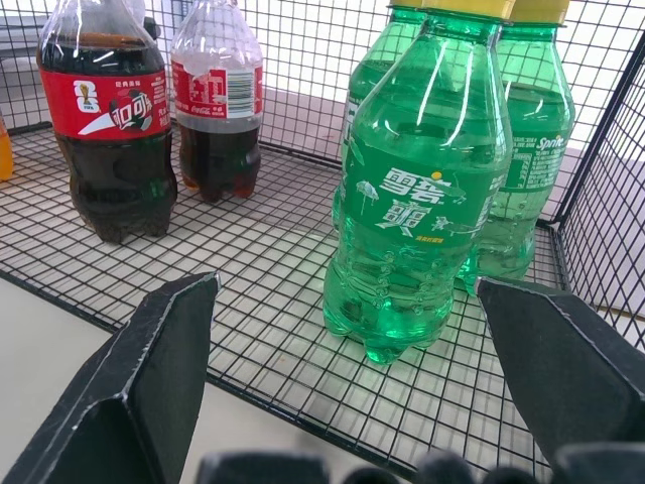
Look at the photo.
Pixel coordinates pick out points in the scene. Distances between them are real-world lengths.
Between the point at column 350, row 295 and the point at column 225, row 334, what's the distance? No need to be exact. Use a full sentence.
In the real scene, the point at column 350, row 295 and the point at column 225, row 334 are separated by 7 cm, point to point.
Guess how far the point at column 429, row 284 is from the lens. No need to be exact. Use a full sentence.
The camera is separated from the point at column 429, row 284 by 18 cm.
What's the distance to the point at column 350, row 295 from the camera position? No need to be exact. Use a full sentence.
The point at column 350, row 295 sits 19 cm from the camera.
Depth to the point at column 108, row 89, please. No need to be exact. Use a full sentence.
The depth of the point at column 108, row 89 is 21 cm.
